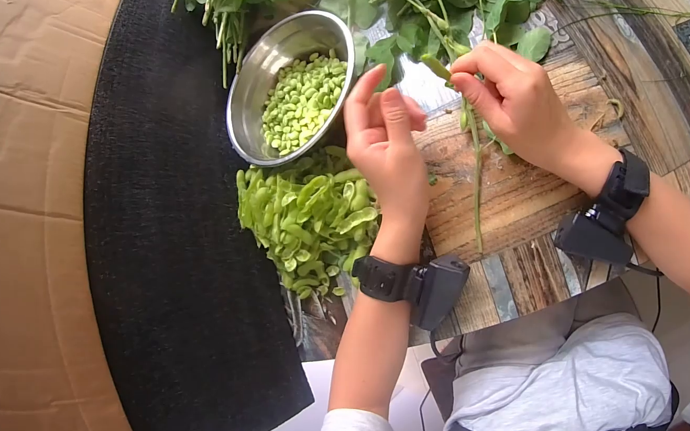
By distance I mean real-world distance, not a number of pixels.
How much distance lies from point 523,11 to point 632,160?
0.679ft

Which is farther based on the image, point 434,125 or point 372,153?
point 434,125

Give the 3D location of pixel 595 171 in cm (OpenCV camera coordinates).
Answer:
(18.0, -2.7, 18.1)

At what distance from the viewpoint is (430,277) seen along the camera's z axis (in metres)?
0.259

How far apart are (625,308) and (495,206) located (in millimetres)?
295

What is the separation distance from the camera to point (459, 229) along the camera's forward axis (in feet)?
0.972

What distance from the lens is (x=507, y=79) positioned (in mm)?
181

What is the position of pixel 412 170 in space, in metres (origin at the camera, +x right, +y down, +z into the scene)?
(0.051, -0.034, 0.239)

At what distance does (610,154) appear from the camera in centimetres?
17.7

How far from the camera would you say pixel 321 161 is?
1.202ft

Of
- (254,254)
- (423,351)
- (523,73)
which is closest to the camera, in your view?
(523,73)

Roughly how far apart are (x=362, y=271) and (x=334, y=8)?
13.45 inches

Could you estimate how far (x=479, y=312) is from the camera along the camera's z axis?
28.2 cm

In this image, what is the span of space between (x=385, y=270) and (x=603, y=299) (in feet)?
1.105

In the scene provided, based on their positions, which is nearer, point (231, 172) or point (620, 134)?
point (620, 134)

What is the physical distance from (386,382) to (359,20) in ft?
1.427

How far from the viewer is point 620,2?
0.197 meters

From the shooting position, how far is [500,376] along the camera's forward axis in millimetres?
339

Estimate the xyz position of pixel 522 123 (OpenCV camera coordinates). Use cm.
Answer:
(12.2, -6.2, 19.2)

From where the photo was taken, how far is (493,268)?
27.9 cm

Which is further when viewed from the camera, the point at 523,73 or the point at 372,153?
the point at 372,153

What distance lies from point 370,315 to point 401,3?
13.71 inches

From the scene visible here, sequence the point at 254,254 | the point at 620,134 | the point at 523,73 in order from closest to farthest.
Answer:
1. the point at 523,73
2. the point at 620,134
3. the point at 254,254
